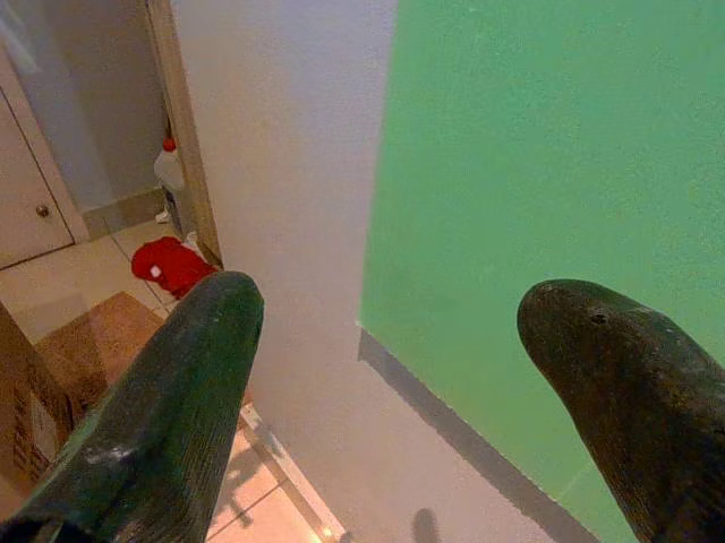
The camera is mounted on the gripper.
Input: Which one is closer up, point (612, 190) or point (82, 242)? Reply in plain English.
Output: Point (612, 190) is the nearer one.
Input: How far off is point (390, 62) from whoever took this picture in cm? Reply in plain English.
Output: Close to 22.0 centimeters.
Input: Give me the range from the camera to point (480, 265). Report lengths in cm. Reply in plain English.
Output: Close to 22.5 centimeters.
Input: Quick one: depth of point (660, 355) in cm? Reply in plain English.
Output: Depth: 6.7 centimeters.
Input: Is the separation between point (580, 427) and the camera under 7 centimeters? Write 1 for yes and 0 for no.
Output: 0
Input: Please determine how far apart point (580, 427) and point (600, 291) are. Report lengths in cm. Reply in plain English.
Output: roughly 2.6 centimeters
